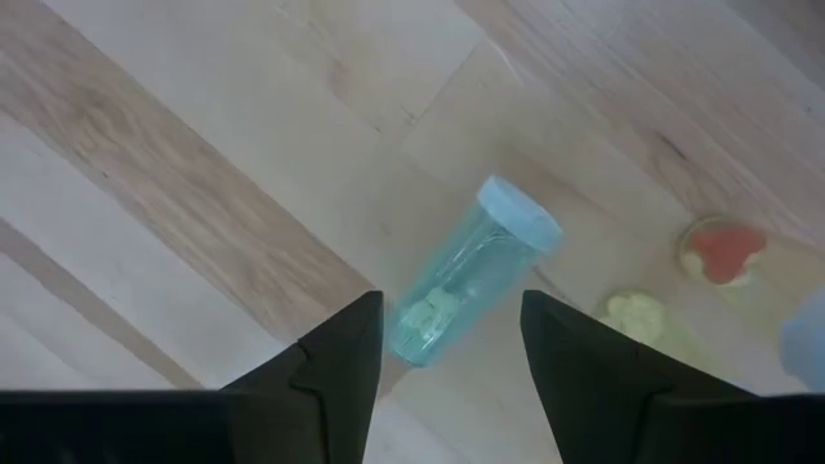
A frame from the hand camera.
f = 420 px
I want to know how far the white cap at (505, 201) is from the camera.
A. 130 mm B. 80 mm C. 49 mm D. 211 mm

A

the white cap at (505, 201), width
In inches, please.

0.5 in

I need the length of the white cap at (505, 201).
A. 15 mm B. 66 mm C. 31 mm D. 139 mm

C

